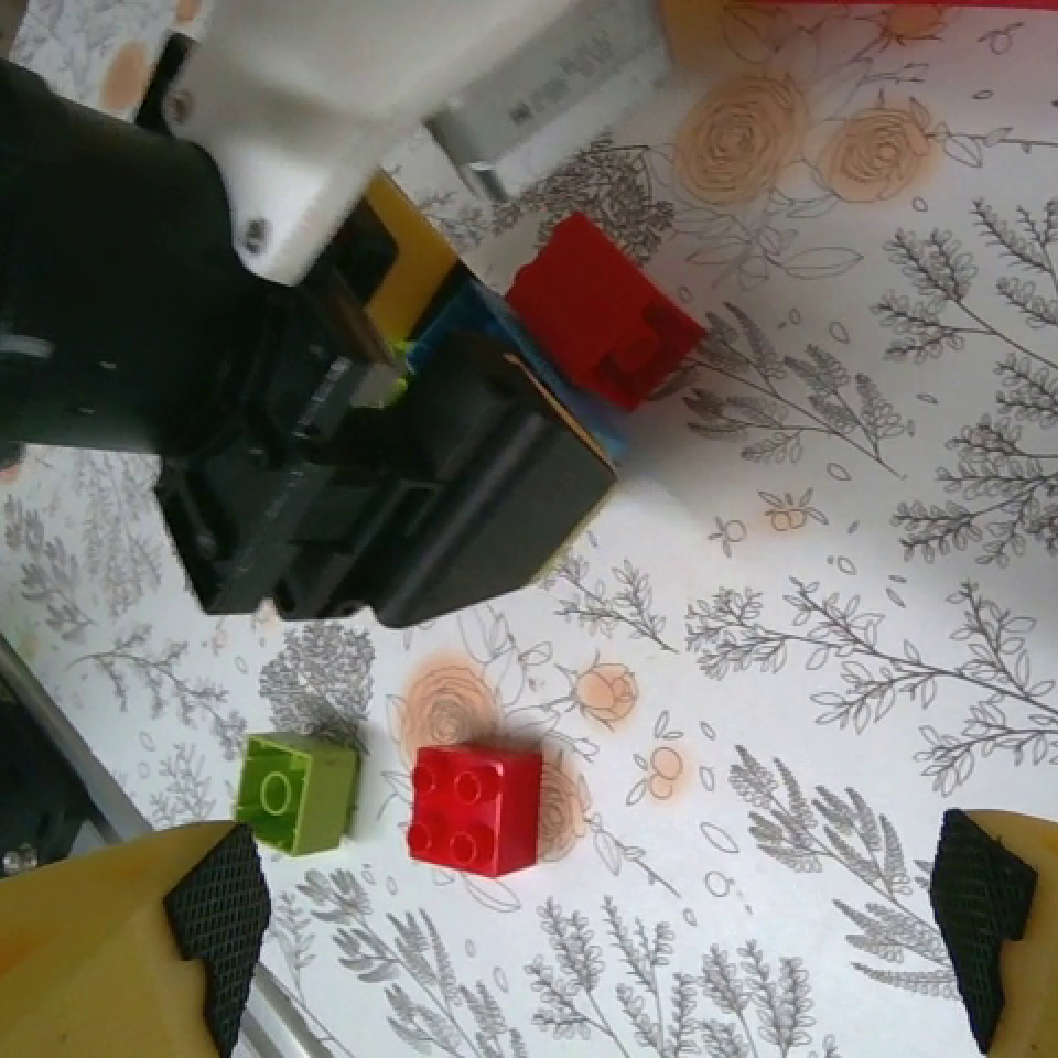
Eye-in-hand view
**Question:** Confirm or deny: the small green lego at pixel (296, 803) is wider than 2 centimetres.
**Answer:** Yes.

